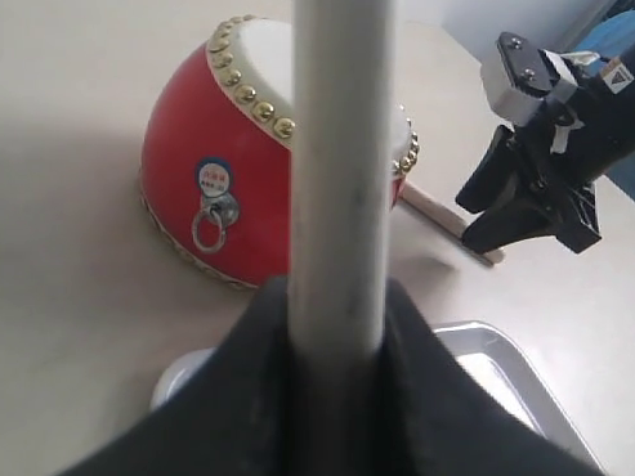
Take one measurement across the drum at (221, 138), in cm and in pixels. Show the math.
Actual span ≈ 13.1 cm
Edge pixels: (209, 274), (232, 18)
Span in pixels = √((232 − 209)² + (274 − 18)²) = 257 px
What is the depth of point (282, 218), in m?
0.291
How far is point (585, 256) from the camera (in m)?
0.628
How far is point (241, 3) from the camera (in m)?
0.644
